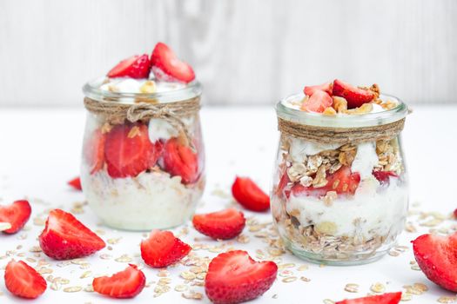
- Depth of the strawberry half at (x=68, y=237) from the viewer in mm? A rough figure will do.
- 707 mm
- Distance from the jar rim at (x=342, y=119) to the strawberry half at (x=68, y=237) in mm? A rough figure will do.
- 165 mm
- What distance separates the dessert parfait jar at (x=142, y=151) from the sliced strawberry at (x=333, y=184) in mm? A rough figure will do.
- 122 mm
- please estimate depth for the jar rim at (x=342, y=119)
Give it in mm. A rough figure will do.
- 673 mm
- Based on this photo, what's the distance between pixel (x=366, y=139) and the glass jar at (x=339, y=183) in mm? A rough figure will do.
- 27 mm
